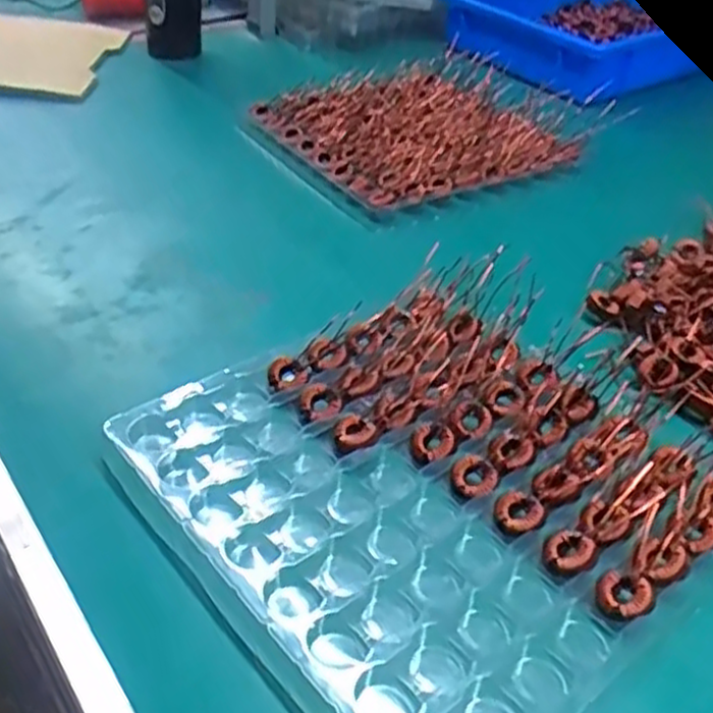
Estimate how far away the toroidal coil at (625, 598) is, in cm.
40.1
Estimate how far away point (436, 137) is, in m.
0.860
